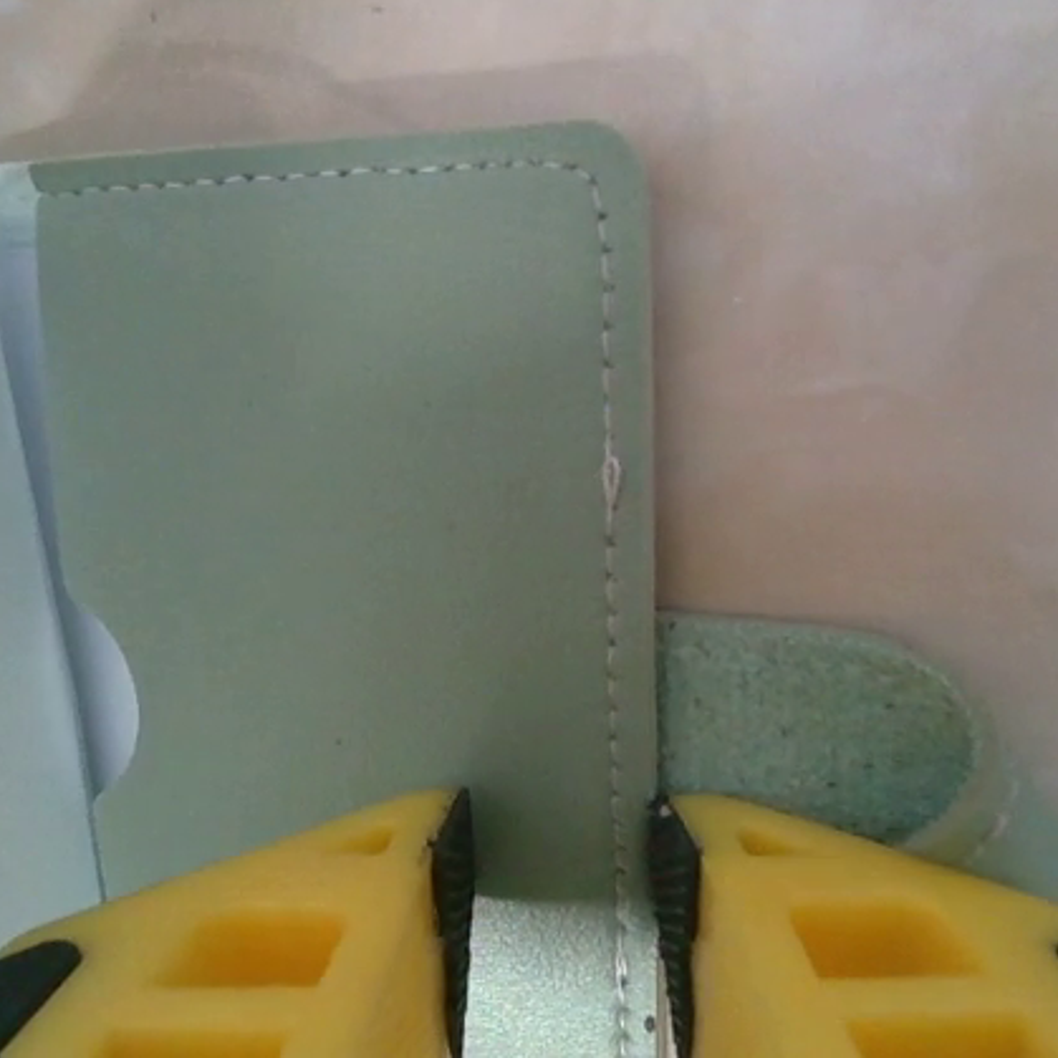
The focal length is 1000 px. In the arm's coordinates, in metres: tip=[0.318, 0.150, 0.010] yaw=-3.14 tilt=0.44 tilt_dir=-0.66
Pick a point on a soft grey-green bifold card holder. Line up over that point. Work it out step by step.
Soft grey-green bifold card holder: pixel (352, 387)
Where the gripper would land: (570, 838)
Gap right in the picture ≈ -0.019 m
Gap up in the picture ≈ 0.042 m
Picture right, in the arm's axes = (cos(yaw), sin(yaw)) = (cos(-3.14), sin(-3.14)) = (-1.000, -0.002)
Picture up, in the arm's axes = (-sin(yaw), cos(yaw)) = (0.002, -1.000)
Move = gap right × picture right + gap up × picture up = -0.019 × (-1.000, -0.002) + 0.042 × (0.002, -1.000) = (0.019, -0.042) m
Target = tip + move = (0.318, 0.150) + (0.019, -0.042) = (0.337, 0.108) m
Length of the move = √(0.019² + (-0.042)²) = 0.046 m
Lined up before the move (within 0.02 m)? 0.046 ≥ 0.02, so no
